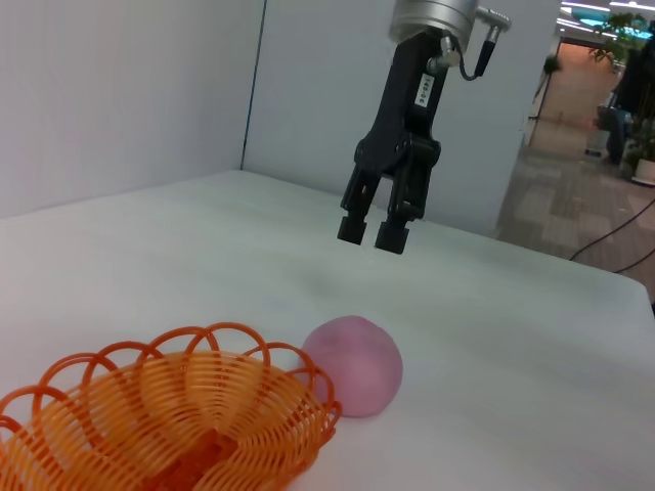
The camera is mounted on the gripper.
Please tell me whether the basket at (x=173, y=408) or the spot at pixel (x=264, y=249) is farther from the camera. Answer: The spot at pixel (x=264, y=249).
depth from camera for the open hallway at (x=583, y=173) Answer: 4050 mm.
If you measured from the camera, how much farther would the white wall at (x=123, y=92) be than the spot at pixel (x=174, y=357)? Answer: 324 mm.
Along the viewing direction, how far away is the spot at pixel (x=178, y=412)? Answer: 307 mm.
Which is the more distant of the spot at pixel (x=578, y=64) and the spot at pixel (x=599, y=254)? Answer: The spot at pixel (x=578, y=64).
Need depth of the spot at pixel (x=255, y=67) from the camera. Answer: 858 mm.
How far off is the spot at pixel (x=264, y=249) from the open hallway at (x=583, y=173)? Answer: 3895 mm.
